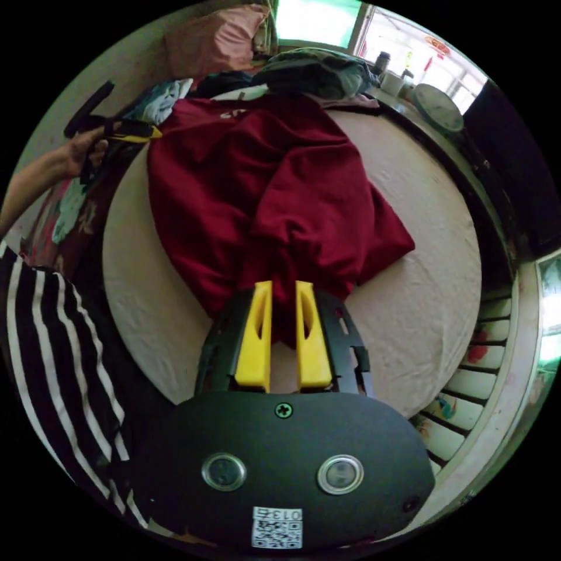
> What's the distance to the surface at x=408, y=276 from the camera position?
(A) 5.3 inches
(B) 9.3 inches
(B)
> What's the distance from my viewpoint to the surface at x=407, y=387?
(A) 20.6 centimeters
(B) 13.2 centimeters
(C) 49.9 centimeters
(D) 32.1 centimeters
(A)
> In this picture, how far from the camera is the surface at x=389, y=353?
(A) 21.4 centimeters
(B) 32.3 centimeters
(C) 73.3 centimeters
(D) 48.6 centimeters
(A)
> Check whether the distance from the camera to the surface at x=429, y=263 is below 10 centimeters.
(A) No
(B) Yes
(A)
